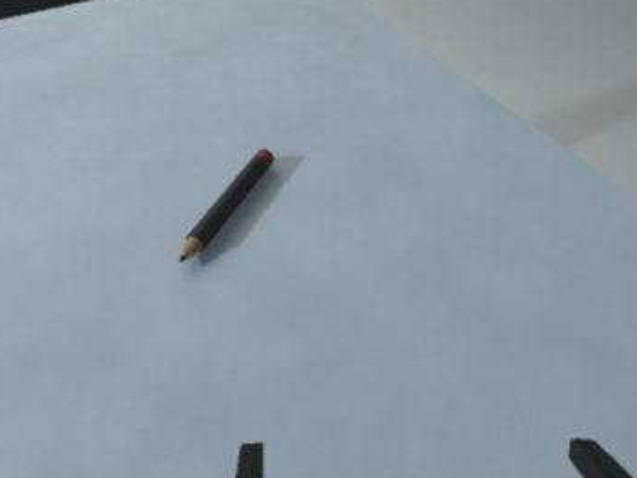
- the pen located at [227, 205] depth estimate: 29.8 centimetres
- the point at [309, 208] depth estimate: 31.2 centimetres
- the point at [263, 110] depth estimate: 37.2 centimetres
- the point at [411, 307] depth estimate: 27.2 centimetres
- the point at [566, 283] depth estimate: 28.5 centimetres
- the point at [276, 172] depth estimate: 33.1 centimetres
